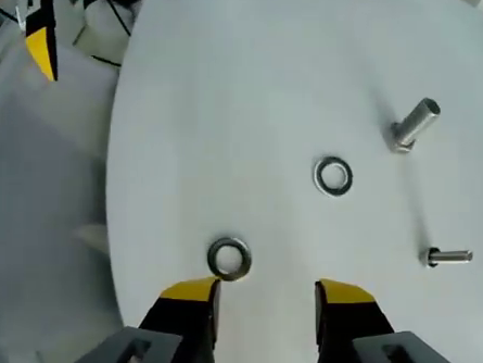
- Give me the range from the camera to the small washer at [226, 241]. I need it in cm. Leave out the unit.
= 17.7
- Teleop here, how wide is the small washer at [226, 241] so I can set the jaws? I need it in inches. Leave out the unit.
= 1.4
